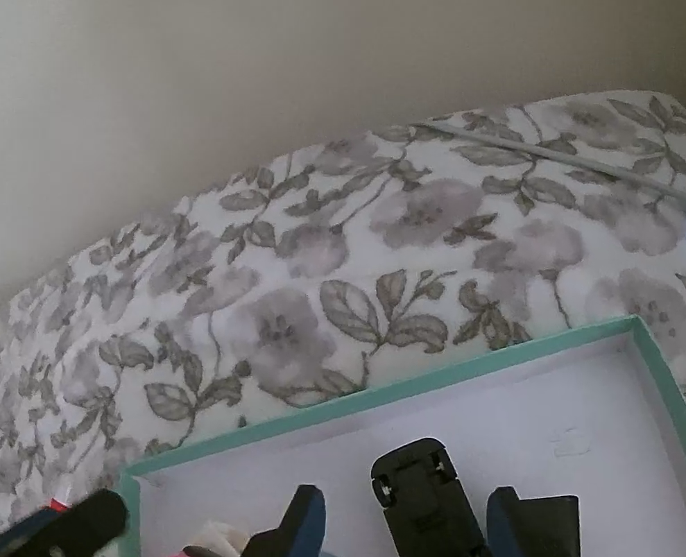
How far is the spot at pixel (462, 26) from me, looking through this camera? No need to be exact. Approximately 33 centimeters.
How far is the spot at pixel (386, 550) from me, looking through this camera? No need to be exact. Approximately 16 centimeters.
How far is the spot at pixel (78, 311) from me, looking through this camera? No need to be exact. Approximately 41 centimeters.
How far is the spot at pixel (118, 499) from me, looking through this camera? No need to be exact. Approximately 13 centimeters.
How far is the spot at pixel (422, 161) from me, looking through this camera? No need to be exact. Approximately 32 centimeters.
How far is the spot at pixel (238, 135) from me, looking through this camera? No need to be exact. Approximately 42 centimeters.
